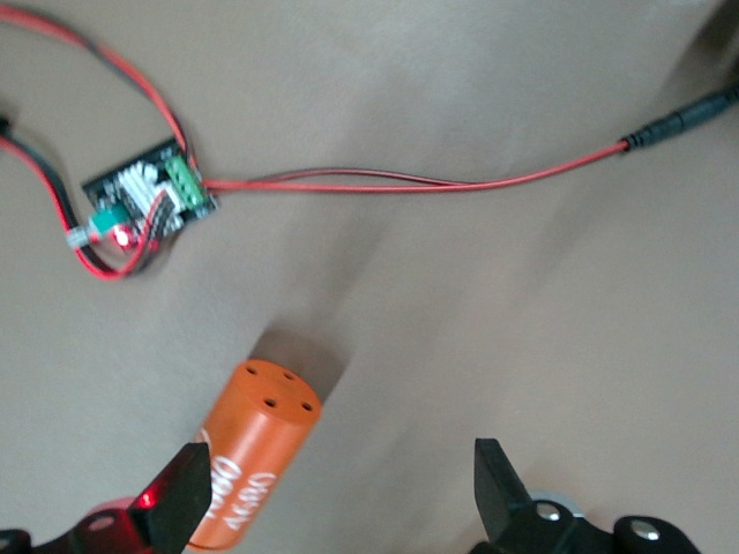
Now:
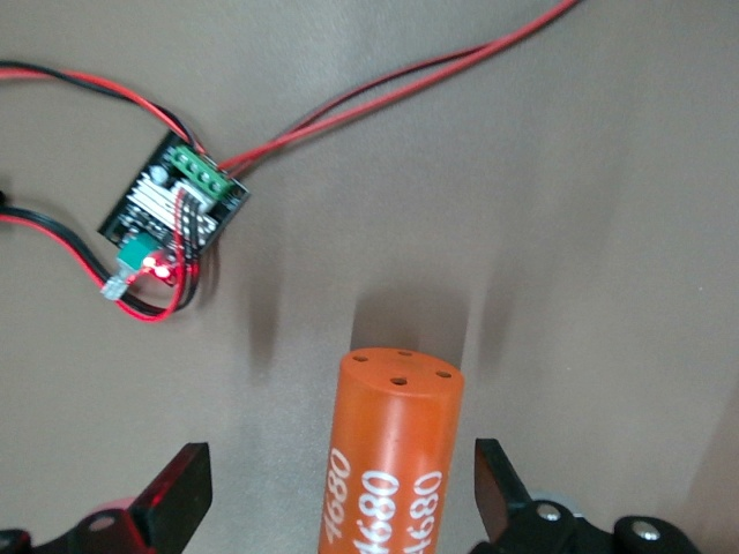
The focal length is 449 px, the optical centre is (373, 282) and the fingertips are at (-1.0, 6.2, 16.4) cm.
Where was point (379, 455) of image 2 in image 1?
[233, 449]
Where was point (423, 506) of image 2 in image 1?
[252, 493]
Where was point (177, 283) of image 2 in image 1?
[133, 254]
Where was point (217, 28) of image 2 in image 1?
[244, 73]
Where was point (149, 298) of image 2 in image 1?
[104, 254]
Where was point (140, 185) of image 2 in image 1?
[132, 169]
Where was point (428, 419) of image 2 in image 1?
[280, 437]
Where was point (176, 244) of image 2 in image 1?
[143, 224]
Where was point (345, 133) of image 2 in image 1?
[311, 198]
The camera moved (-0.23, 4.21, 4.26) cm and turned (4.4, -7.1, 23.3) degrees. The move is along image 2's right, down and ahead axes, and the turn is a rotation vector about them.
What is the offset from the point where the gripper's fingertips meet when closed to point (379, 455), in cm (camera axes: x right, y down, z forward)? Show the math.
Match in image 1: (233, 449)
Lens distortion: small
With the camera's turn undone = (233, 449) rotated by (-4.4, 7.1, -23.3) degrees = (371, 516)
Parallax in y = 516 − 455 = 61 px
Pixels from centre = 516 − 282 = 234 px
Depth = (focal length × move down − pixels from centre × move ahead) ÷ parallax = (449 × 4.21 − 234 × 4.26) ÷ 61 = (1890.29 − 996.84) ÷ 61 = 893.45 ÷ 61 = 14.6 cm
Right of the camera = (x − centre x) × depth ÷ focal length = (379 − 373) × 14.6 ÷ 449 = 0.2 cm
Down from the camera = (y − centre y) × depth ÷ focal length = (455 − 282) × 14.6 ÷ 449 = 5.6 cm
Offset = (right, down, depth) − fingertips = (0.2, 5.6, 14.6) − (-1.0, 6.2, 16.4) = (1.2, -0.6, -1.8) cm
Between the fingers? yes
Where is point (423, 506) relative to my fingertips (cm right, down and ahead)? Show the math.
Match in image 1: (252, 493)
Lens distortion: small
With the camera's turn undone = (252, 493) rotated by (-4.4, 7.1, -23.3) degrees = (407, 554)
Parallax in y = 554 − 506 = 48 px
Pixels from centre = 554 − 282 = 272 px
Depth = (focal length × move down − pixels from centre × move ahead) ÷ parallax = (449 × 4.21 − 272 × 4.26) ÷ 48 = (1890.29 − 1158.72) ÷ 48 = 731.57 ÷ 48 = 15.2 cm
Right of the camera = (x − centre x) × depth ÷ focal length = (423 − 373) × 15.2 ÷ 449 = 1.7 cm
Down from the camera = (y − centre y) × depth ÷ focal length = (506 − 282) × 15.2 ÷ 449 = 7.6 cm
Offset = (right, down, depth) − fingertips = (1.7, 7.6, 15.2) − (-1.0, 6.2, 16.4) = (2.7, 1.4, -1.2) cm
Between the fingers? maybe
